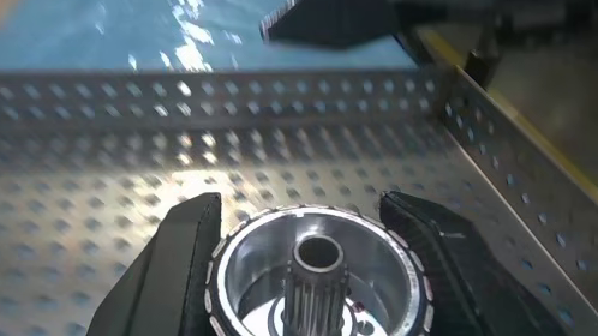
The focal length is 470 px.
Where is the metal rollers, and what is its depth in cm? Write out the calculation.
Location: (315, 325)
Endpoints: (213, 328), (429, 328)
Span in pixels = 429 − 213 = 216 px
Real span ≈ 3.3 cm
Distance from the camera = focal length × real span / span in pixels = 470 × 3.3 / 216 = 7.2 cm
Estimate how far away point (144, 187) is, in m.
0.24
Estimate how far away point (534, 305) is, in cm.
6.5
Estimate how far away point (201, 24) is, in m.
0.40
